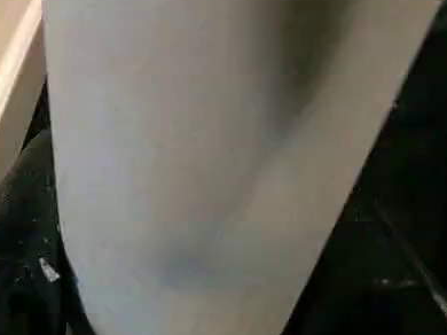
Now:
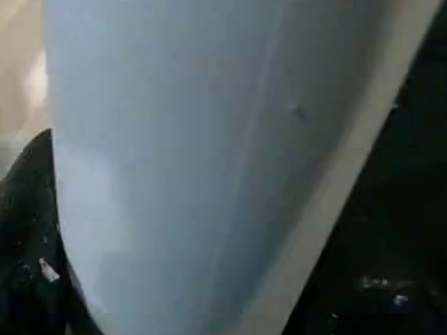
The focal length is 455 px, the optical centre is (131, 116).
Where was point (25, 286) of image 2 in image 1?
on the gripper
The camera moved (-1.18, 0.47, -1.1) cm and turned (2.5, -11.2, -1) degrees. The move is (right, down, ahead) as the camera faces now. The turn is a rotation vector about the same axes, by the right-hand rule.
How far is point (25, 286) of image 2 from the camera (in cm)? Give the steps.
Match in image 1: it moves with the camera, so can't triangulate
Depth ≈ 6.5 cm
